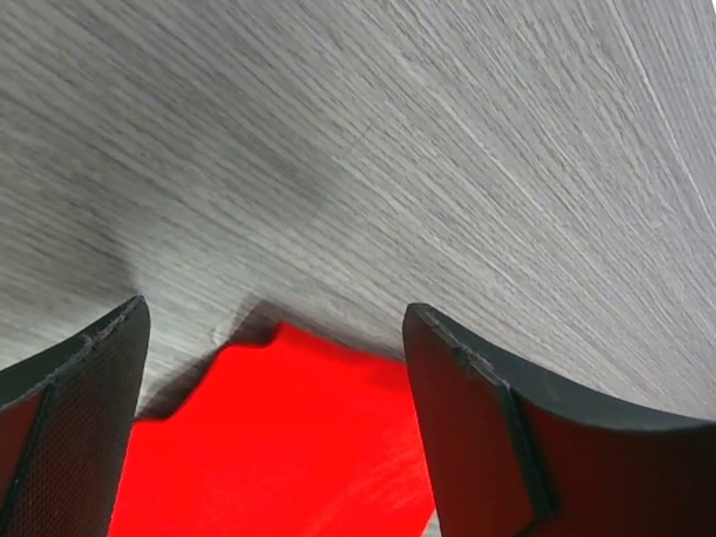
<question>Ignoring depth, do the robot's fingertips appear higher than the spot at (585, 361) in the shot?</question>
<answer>Yes</answer>
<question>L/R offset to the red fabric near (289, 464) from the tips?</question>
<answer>Right: 2mm</answer>
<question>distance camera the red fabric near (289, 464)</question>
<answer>Roughly 207mm</answer>
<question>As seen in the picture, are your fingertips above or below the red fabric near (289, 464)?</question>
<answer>Above</answer>
